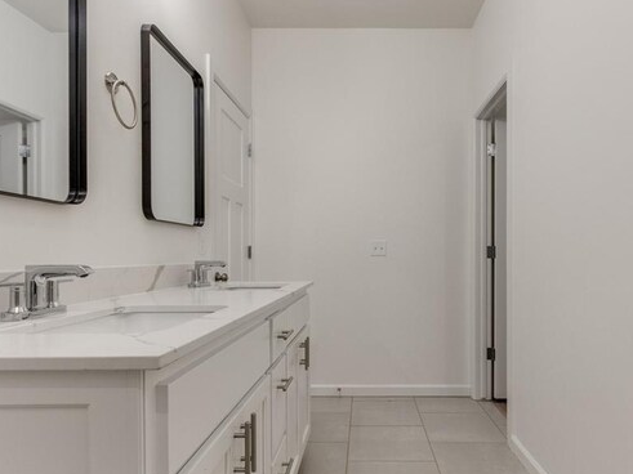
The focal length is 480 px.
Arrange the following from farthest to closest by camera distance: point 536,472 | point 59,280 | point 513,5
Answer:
point 513,5
point 536,472
point 59,280

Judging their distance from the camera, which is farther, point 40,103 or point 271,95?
point 271,95

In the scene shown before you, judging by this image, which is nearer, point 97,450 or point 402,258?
point 97,450

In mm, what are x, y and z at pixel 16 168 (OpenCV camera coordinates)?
(-678, -155, 1134)

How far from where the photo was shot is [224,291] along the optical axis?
177 centimetres

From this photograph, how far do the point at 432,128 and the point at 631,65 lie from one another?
6.43 feet

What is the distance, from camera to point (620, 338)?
1.29m

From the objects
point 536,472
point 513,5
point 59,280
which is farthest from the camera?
point 513,5

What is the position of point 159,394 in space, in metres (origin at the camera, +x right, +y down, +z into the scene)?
(-0.21, 0.21, 0.65)

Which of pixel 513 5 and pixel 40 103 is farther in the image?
pixel 513 5

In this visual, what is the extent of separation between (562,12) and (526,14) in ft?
1.41

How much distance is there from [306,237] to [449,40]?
1.64m

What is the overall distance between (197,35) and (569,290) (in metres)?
1.96

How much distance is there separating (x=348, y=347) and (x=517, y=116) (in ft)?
5.93

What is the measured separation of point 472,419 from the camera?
8.94 ft

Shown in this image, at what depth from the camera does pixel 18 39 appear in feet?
3.83

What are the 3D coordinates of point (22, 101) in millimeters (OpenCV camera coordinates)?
(-680, -314, 1166)

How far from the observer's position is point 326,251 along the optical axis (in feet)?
10.6

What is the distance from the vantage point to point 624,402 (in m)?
1.27

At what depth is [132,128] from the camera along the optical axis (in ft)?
5.46

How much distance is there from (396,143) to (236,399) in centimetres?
251

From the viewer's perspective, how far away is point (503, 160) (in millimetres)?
3097

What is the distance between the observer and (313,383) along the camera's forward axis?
323cm
